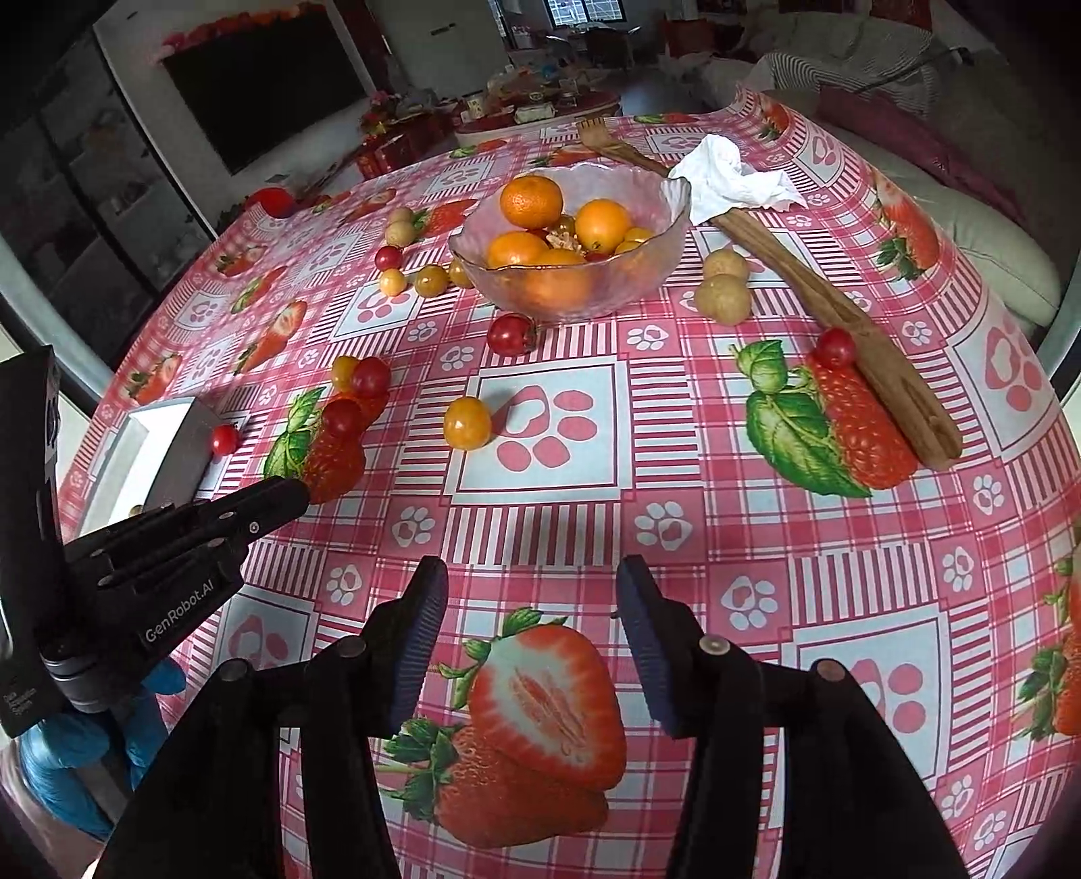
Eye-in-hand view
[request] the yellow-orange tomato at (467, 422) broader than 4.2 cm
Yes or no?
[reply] no
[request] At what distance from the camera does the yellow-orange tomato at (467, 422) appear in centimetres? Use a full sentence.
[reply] The yellow-orange tomato at (467, 422) appears at a camera distance of 16 cm.
